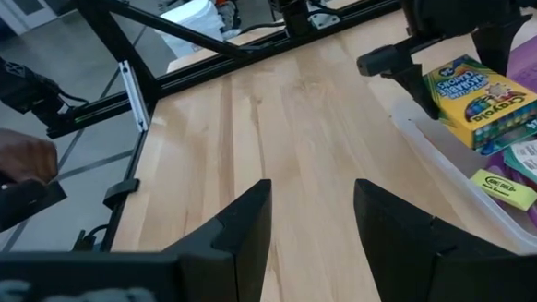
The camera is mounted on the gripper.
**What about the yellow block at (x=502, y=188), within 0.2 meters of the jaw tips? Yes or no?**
no

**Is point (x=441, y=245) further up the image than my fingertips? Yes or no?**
No.

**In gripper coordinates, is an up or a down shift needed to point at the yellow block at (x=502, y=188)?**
To aim directly at the yellow block at (x=502, y=188), the end effector must shift, in its own frame, down.

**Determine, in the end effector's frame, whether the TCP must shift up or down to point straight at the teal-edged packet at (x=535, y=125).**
In gripper coordinates, the vertical direction toward the teal-edged packet at (x=535, y=125) is down.

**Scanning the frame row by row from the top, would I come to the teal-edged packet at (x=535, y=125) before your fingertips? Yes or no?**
Yes.

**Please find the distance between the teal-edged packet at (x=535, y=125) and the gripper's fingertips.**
The fingertips are 298 millimeters from the teal-edged packet at (x=535, y=125).

